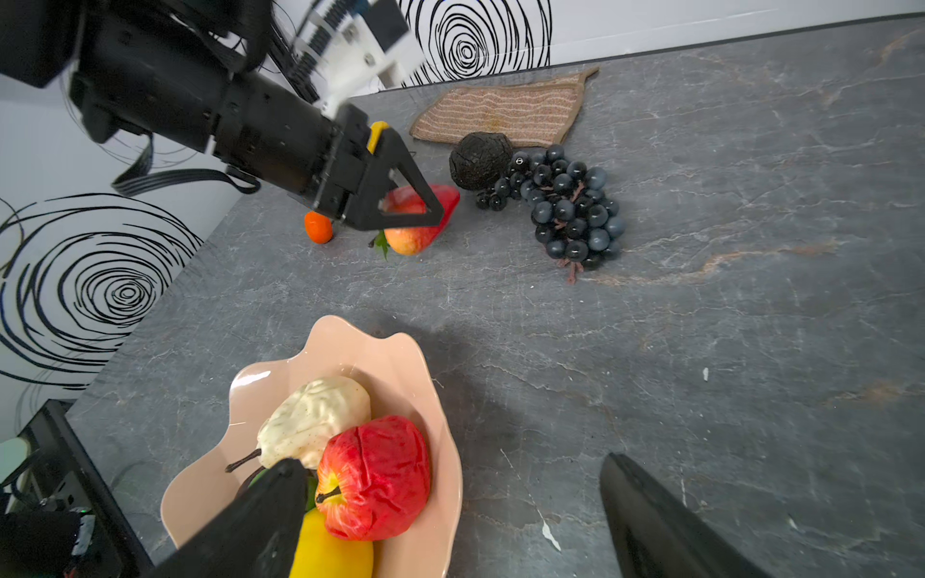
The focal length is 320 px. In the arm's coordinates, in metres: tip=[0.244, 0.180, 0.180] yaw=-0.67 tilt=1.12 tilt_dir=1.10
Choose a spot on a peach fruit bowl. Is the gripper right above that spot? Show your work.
Peach fruit bowl: at (383, 364)
Where the gripper would land: (541, 505)
Offset right in the image ≈ -0.112 m
Offset up in the image ≈ 0.098 m
Image right, in the arm's axes = (cos(yaw), sin(yaw)) = (cos(-0.67), sin(-0.67)) = (0.784, -0.621)
Image up, in the arm's axes = (-sin(yaw), cos(yaw)) = (0.621, 0.784)
Move = offset right × image right + offset up × image up = -0.112 × (0.784, -0.621) + 0.098 × (0.621, 0.784) = (-0.027, 0.146) m
Goal = tip + move = (0.244, 0.180) + (-0.027, 0.146) = (0.217, 0.326) m
Distance to move = √((-0.027)² + 0.146²) = 0.148 m
Lined up (within 0.02 m)? 0.148 ≥ 0.02, so no
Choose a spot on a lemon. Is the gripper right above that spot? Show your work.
Lemon: at (329, 557)
Where the gripper would land: (541, 505)
Offset right in the image ≈ -0.125 m
Offset up in the image ≈ -0.025 m
Image right, in the arm's axes = (cos(yaw), sin(yaw)) = (cos(-0.67), sin(-0.67)) = (0.784, -0.621)
Image up, in the arm's axes = (-sin(yaw), cos(yaw)) = (0.621, 0.784)
Move = offset right × image right + offset up × image up = -0.125 × (0.784, -0.621) + (-0.025) × (0.621, 0.784) = (-0.114, 0.058) m
Goal = tip + move = (0.244, 0.180) + (-0.114, 0.058) = (0.130, 0.238) m
Distance to move = √((-0.114)² + 0.058²) = 0.128 m
Lined up (within 0.02 m)? 0.128 ≥ 0.02, so no
